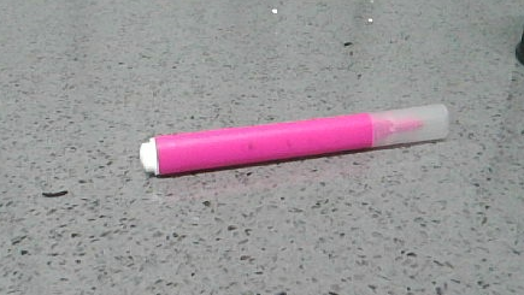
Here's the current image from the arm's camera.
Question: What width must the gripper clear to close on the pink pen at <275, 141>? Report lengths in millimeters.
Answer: 15 mm.

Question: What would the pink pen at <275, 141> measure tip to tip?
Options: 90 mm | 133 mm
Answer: 133 mm

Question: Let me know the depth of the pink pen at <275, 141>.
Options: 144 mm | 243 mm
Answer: 243 mm

